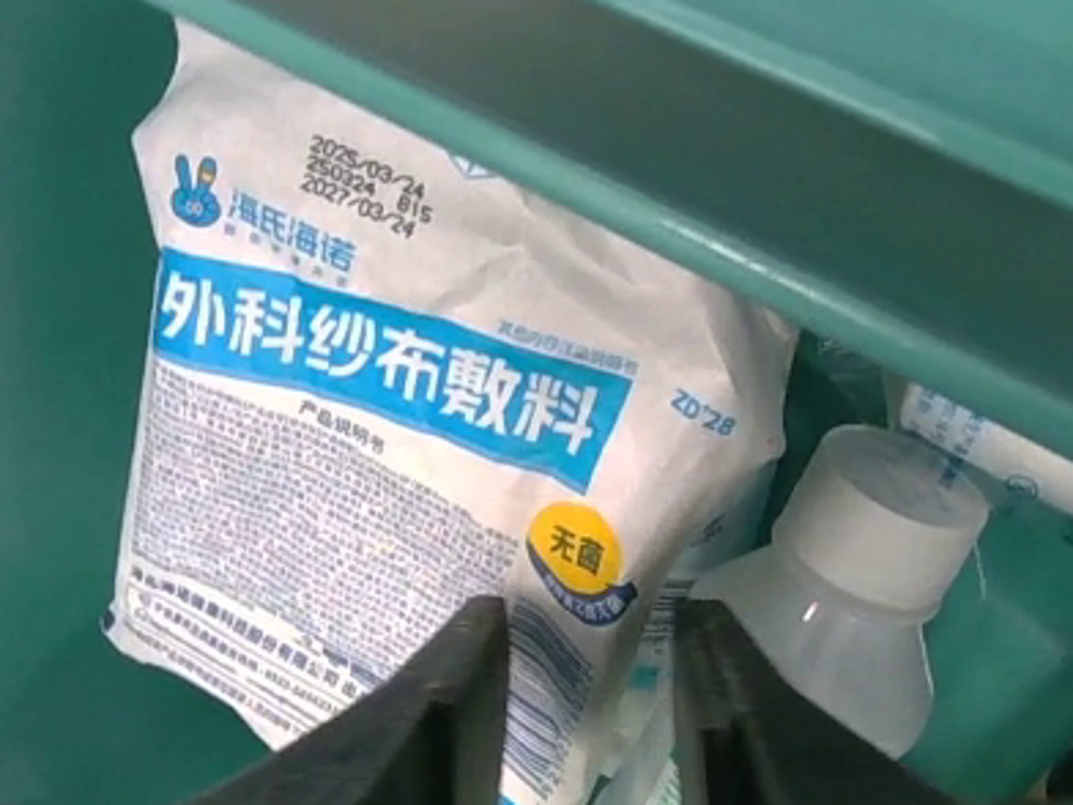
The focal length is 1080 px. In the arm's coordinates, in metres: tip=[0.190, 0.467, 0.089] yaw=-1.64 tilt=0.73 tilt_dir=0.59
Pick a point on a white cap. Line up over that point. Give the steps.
White cap: pixel (882, 518)
Spot straight below the gripper: (590, 616)
Gap right in the picture ≈ 0.031 m
Gap up in the picture ≈ 0.010 m
Picture right, in the arm's axes = (cos(yaw), sin(yaw)) = (cos(-1.64), sin(-1.64)) = (-0.069, -0.998)
Picture up, in the arm's axes = (-sin(yaw), cos(yaw)) = (0.998, -0.069)
Move = gap right × picture right + gap up × picture up = 0.031 × (-0.069, -0.998) + 0.010 × (0.998, -0.069) = (0.008, -0.032) m
Goal = tip + move = (0.190, 0.467) + (0.008, -0.032) = (0.198, 0.435) m
Length of the move = √(0.008² + (-0.032)²) = 0.033 m
Already lined up (within 0.02 m)? 0.033 ≥ 0.02, so no
